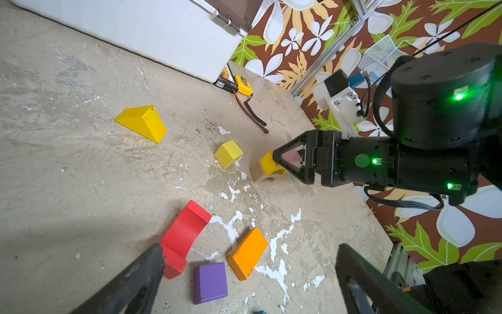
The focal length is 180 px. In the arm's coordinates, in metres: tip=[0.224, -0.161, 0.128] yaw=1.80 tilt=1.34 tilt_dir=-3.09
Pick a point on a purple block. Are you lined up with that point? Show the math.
Purple block: at (210, 275)
Spot straight below the gripper: (168, 300)
Offset right in the picture ≈ 0.030 m
Offset up in the picture ≈ 0.020 m
Picture right, in the arm's axes = (cos(yaw), sin(yaw)) = (cos(1.80), sin(1.80)) = (-0.227, 0.974)
Picture up, in the arm's axes = (-sin(yaw), cos(yaw)) = (-0.974, -0.227)
Move = offset right × picture right + offset up × picture up = 0.030 × (-0.227, 0.974) + 0.020 × (-0.974, -0.227) = (-0.026, 0.025) m
Goal = tip + move = (0.224, -0.161) + (-0.026, 0.025) = (0.198, -0.136) m
Length of the move = √((-0.026)² + 0.025²) = 0.036 m
Lined up (within 0.02 m)? 0.036 ≥ 0.02, so no
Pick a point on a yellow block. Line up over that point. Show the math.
Yellow block: at (140, 119)
Spot straight below the gripper: (168, 300)
Offset right in the picture ≈ -0.098 m
Offset up in the picture ≈ 0.158 m
Picture right, in the arm's axes = (cos(yaw), sin(yaw)) = (cos(1.80), sin(1.80)) = (-0.227, 0.974)
Picture up, in the arm's axes = (-sin(yaw), cos(yaw)) = (-0.974, -0.227)
Move = offset right × picture right + offset up × picture up = -0.098 × (-0.227, 0.974) + 0.158 × (-0.974, -0.227) = (-0.132, -0.131) m
Goal = tip + move = (0.224, -0.161) + (-0.132, -0.131) = (0.092, -0.292) m
Length of the move = √((-0.132)² + (-0.131)²) = 0.186 m
Lined up to begin with (within 0.02 m)? 0.186 ≥ 0.02, so no
